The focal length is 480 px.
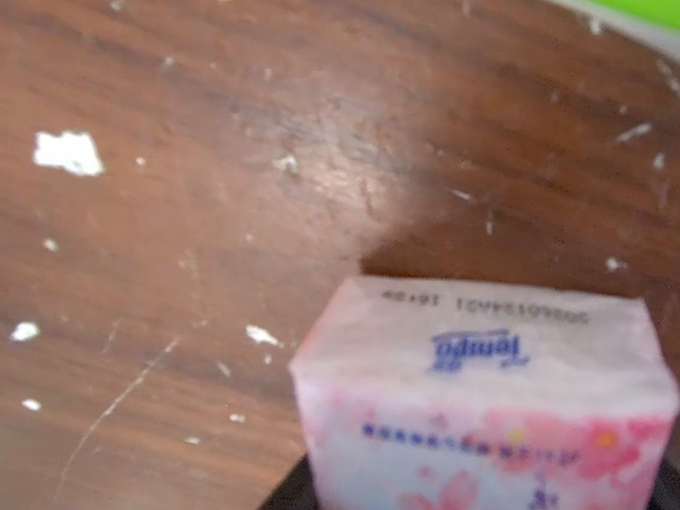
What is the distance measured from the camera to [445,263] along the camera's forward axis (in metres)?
0.085

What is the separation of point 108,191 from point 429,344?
6.7cm

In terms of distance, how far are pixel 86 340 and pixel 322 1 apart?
89 millimetres

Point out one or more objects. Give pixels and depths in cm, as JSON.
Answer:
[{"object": "pink packet", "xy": [484, 416], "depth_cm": 6.3}]

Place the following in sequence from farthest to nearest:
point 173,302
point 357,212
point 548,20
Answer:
point 173,302 → point 357,212 → point 548,20

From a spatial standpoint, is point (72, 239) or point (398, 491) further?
point (72, 239)

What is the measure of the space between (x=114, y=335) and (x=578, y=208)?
100 millimetres

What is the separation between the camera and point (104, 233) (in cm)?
10.7

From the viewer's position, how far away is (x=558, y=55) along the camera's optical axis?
63 mm

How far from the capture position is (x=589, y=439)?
60mm

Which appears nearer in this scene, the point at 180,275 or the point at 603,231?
the point at 603,231

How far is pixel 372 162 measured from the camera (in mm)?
81

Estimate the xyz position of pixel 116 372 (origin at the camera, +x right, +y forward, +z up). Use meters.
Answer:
(-0.047, 0.125, -0.024)

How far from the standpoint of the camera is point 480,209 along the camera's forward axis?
78 mm

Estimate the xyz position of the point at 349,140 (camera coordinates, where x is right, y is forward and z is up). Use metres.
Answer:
(0.002, 0.080, 0.018)

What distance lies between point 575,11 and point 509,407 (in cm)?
5.2

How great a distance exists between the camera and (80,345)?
125mm

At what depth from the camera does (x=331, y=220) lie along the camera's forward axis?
0.089 meters
